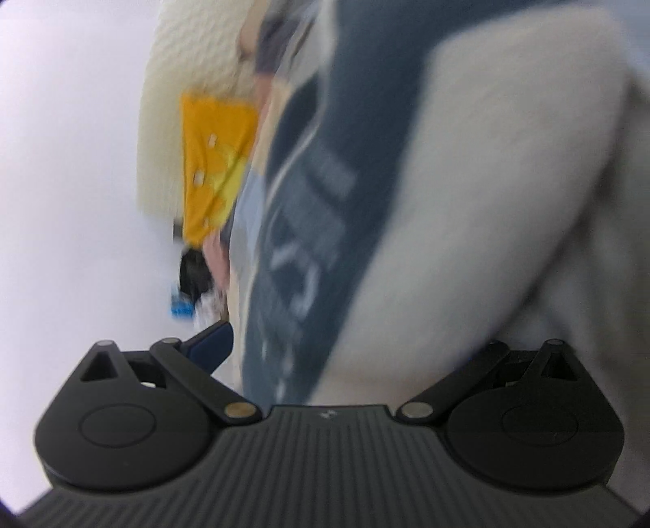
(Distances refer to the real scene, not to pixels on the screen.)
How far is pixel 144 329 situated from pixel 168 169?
817 mm

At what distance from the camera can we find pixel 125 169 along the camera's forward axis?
112.3 centimetres

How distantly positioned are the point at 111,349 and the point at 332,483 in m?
0.073

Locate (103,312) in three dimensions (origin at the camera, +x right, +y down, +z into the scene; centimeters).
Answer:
(-120.1, 32.6, 124.7)

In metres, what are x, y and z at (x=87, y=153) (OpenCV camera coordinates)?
(-1.125, -0.455, 1.013)

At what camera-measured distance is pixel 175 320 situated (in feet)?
4.606

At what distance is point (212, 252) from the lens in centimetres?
100.8

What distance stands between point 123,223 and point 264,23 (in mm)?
1233

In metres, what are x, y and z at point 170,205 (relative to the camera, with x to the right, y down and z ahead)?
(-0.715, -0.205, 1.205)

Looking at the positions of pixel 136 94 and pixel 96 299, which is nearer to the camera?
pixel 136 94

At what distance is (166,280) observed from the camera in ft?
5.069

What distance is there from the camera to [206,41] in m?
0.794

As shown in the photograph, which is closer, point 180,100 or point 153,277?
point 180,100

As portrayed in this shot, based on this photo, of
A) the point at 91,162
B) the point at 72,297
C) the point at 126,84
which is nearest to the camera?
the point at 126,84

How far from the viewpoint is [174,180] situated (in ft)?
3.688

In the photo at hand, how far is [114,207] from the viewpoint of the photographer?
1233 millimetres

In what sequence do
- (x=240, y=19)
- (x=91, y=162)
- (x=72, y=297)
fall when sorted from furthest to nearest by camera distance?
(x=72, y=297) > (x=91, y=162) > (x=240, y=19)

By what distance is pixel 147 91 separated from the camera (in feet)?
2.845

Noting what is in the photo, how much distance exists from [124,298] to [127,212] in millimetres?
472

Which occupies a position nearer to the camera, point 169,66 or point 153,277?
point 169,66

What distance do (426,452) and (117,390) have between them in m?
0.068

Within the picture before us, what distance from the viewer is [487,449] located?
0.041 metres

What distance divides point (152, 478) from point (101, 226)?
5.710 feet
